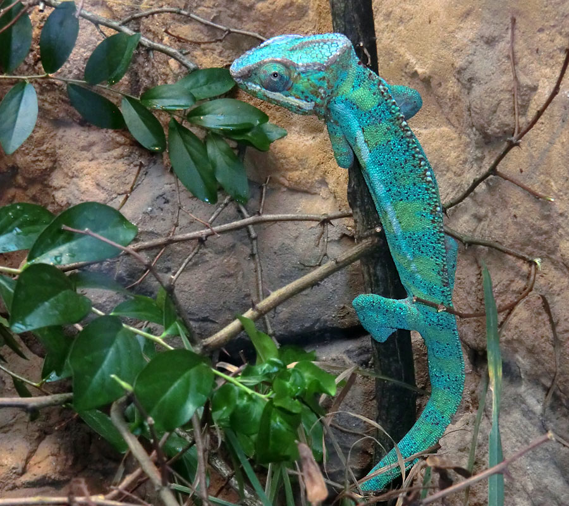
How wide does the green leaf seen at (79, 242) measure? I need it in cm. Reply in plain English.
I'd say 2.3cm.
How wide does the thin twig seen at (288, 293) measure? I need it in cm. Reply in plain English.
I'd say 0.6cm.
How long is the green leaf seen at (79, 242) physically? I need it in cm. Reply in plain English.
I'd put the green leaf seen at (79, 242) at 4.3cm.
